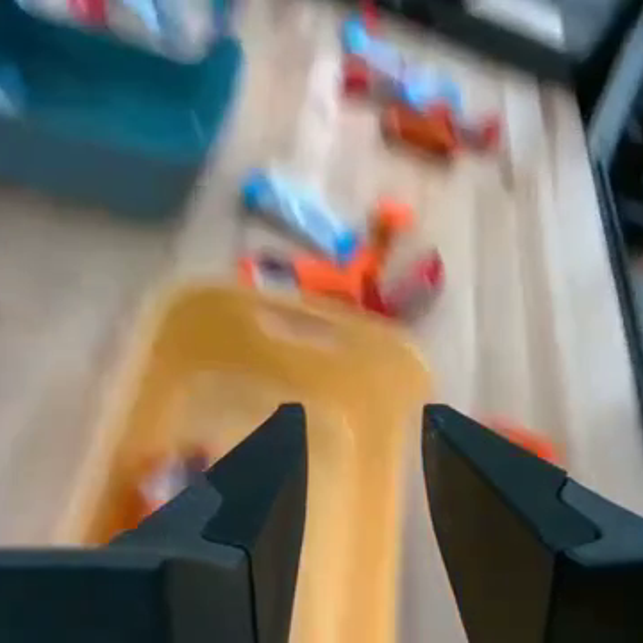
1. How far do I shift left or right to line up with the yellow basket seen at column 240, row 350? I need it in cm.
5.2 left
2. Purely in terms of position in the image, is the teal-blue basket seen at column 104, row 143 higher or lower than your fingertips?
higher
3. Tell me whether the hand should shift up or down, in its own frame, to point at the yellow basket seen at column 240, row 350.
down
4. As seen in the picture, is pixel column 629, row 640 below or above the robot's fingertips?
below
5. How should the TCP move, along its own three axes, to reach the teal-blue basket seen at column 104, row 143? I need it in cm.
12.5 left; 4.2 up; 23.2 forward
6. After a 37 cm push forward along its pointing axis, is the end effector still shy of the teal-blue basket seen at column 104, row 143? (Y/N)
N
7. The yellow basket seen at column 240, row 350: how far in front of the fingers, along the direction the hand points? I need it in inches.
7.9
